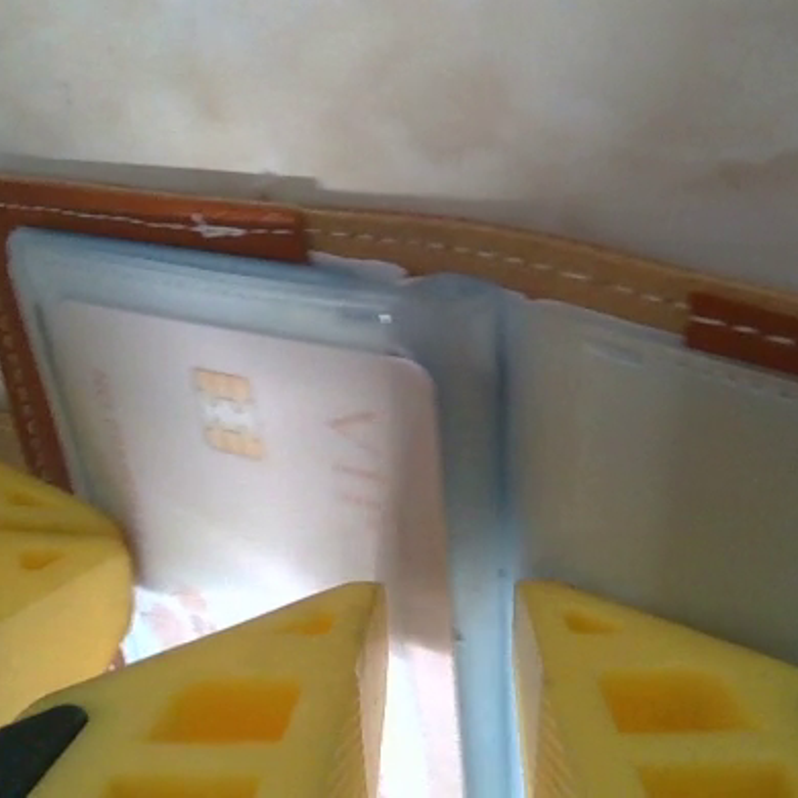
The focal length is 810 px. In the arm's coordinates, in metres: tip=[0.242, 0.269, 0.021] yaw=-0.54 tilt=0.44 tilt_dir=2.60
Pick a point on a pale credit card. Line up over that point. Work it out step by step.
Pale credit card: at (283, 453)
Spot straight below the gripper: (451, 619)
Offset right in the image ≈ -0.021 m
Offset up in the image ≈ 0.018 m
Image right, in the arm's axes = (cos(yaw), sin(yaw)) = (cos(-0.54), sin(-0.54)) = (0.858, -0.514)
Image up, in the arm's axes = (-sin(yaw), cos(yaw)) = (0.514, 0.858)
Move = offset right × image right + offset up × image up = -0.021 × (0.858, -0.514) + 0.018 × (0.514, 0.858) = (-0.009, 0.026) m
New position = tip + move = (0.242, 0.269) + (-0.009, 0.026) = (0.233, 0.295) m
Length of the move = √((-0.009)² + 0.026²) = 0.028 m
Lined up to begin with (within 0.02 m)? 0.028 ≥ 0.02, so no
